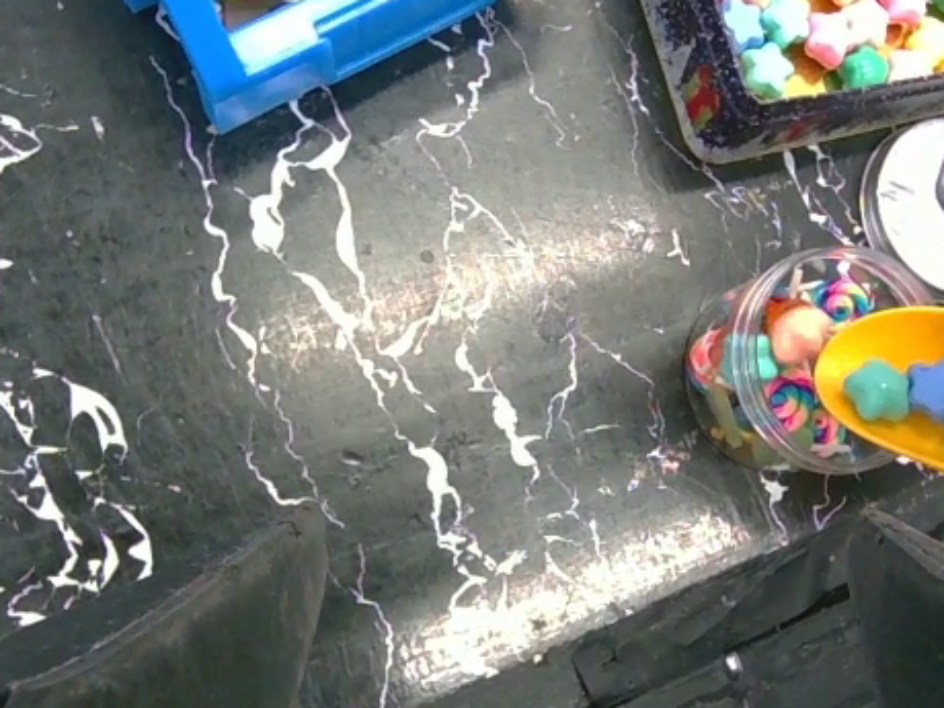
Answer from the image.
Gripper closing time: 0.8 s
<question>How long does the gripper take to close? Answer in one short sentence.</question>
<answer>The gripper takes 0.8 s to close.</answer>
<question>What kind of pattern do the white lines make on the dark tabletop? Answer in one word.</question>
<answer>Marbled</answer>
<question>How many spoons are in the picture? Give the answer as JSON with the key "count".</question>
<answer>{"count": 1}</answer>
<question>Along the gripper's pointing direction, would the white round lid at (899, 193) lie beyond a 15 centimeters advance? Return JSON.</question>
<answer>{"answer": true}</answer>
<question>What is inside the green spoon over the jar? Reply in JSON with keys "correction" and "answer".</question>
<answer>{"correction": "The spoon is yellow, not green.", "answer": "star-shaped pieces"}</answer>
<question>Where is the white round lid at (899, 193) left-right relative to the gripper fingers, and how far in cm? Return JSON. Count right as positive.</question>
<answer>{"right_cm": 13.6}</answer>
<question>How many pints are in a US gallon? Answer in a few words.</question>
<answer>Eight pints</answer>
